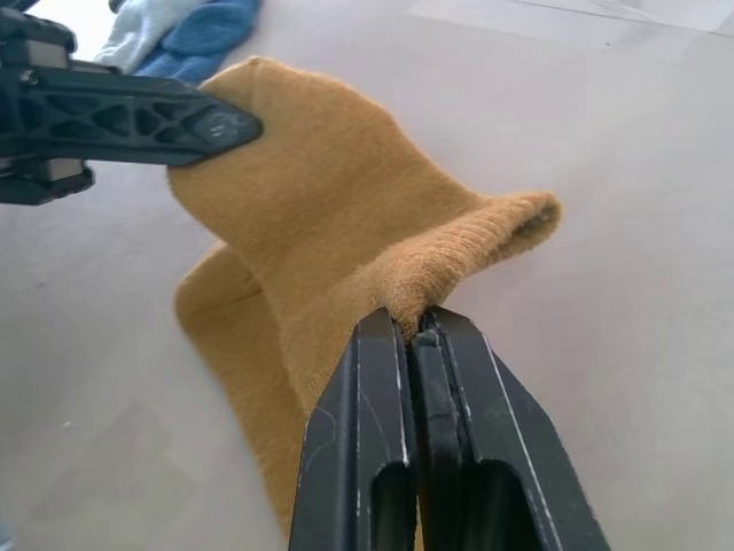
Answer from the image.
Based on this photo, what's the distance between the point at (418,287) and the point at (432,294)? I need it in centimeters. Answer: 0.3 centimeters
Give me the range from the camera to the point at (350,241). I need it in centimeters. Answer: 14.8 centimeters
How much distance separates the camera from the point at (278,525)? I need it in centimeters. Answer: 16.3 centimeters
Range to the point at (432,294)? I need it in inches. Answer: 3.4 inches
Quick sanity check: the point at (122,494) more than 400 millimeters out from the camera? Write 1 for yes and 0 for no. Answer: 0
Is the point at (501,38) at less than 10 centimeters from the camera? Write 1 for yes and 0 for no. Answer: 0
